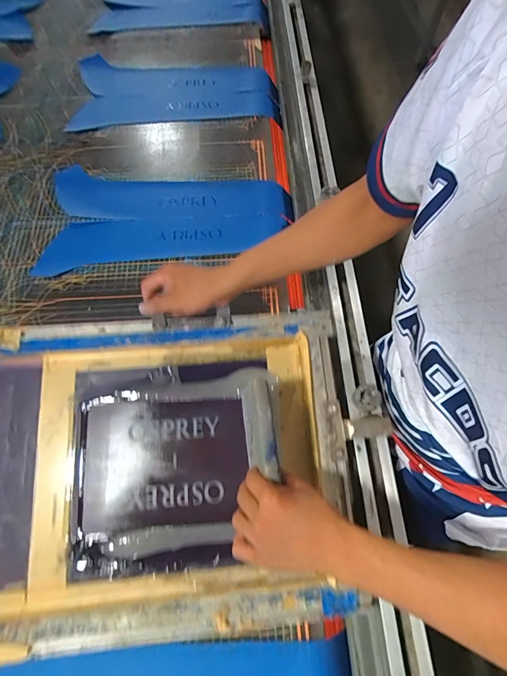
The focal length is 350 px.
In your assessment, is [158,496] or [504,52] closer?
[504,52]

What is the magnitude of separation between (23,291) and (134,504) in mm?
430

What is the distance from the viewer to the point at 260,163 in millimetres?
723

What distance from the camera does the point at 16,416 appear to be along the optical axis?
0.476 m

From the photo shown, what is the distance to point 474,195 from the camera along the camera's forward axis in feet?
0.779

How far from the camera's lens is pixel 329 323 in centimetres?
51.9

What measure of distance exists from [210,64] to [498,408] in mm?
952

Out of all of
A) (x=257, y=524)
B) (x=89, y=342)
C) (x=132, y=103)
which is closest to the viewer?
(x=257, y=524)

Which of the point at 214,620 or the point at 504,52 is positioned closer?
the point at 504,52

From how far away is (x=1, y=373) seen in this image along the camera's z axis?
1.610 feet

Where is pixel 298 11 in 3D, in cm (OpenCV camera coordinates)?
(10.6, -77.8, 83.9)

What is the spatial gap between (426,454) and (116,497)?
403 millimetres

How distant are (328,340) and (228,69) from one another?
727 millimetres

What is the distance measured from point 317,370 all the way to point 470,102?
0.341m

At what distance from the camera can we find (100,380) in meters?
0.499

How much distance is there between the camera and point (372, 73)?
1.754 meters

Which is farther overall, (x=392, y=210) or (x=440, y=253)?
(x=392, y=210)

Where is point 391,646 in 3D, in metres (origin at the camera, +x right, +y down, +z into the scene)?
(0.160, 0.355, 0.406)

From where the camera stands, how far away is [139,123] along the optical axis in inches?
30.51

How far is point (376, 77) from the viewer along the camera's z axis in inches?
68.96

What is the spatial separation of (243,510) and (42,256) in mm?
576

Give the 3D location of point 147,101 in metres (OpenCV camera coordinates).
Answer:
(-0.236, -0.525, 0.781)

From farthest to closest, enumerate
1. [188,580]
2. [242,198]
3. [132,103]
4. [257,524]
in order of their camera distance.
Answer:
[132,103] → [242,198] → [188,580] → [257,524]
